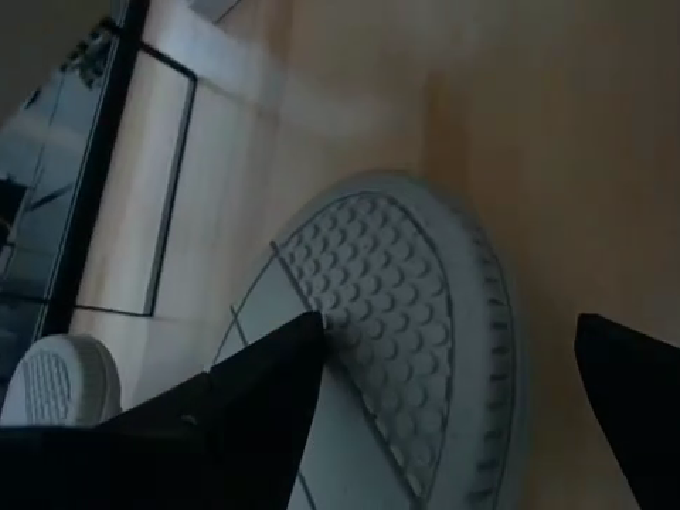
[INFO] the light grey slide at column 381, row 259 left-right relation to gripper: left
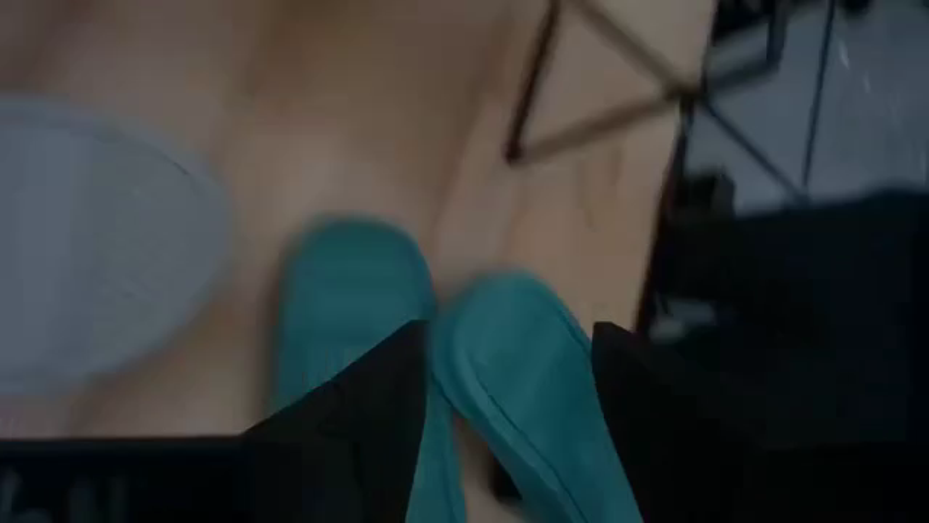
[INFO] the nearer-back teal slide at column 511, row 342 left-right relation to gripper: right
